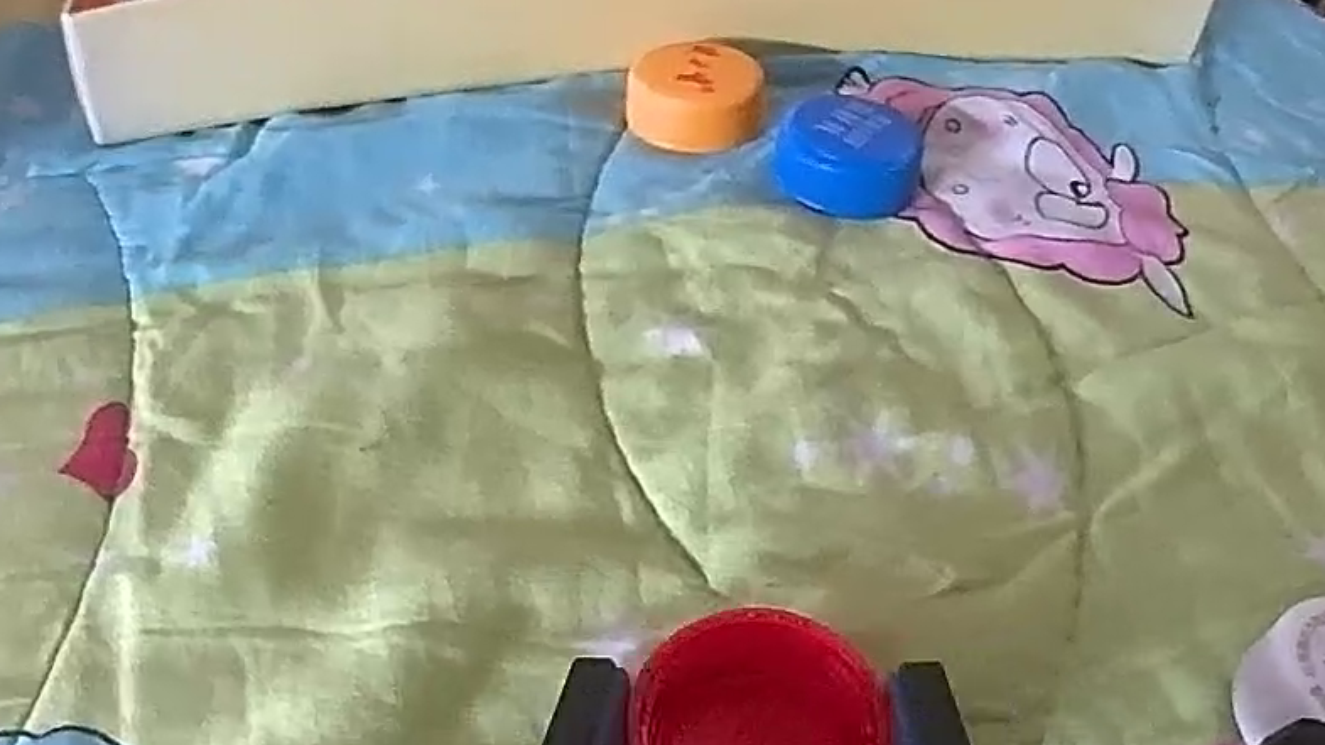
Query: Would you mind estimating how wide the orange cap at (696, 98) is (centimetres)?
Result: 2.8 cm
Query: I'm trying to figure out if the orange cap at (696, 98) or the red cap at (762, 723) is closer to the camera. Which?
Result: the red cap
